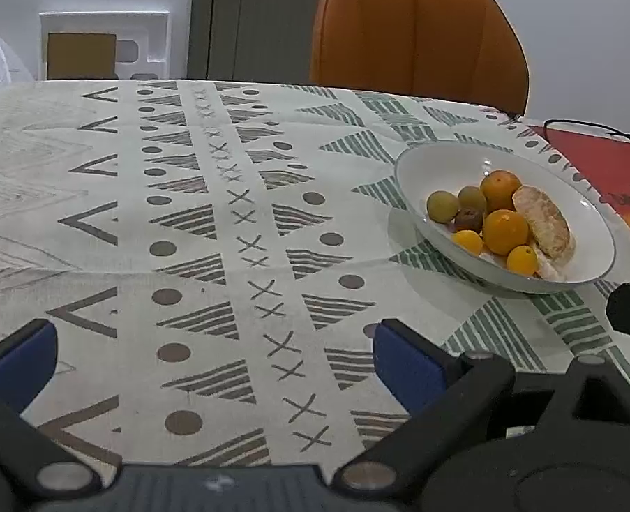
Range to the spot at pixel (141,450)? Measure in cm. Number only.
22.8
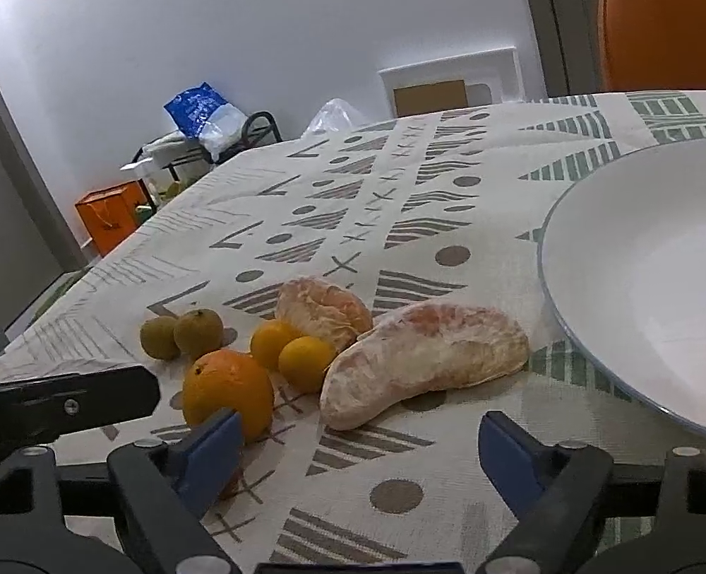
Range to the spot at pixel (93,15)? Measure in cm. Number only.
189.3
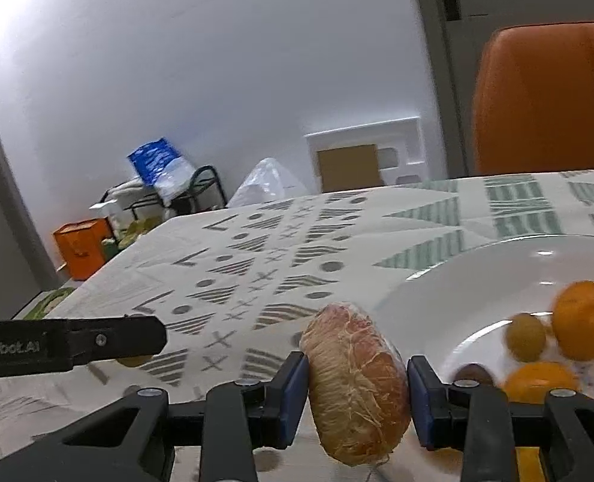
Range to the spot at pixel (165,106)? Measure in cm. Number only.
197.3
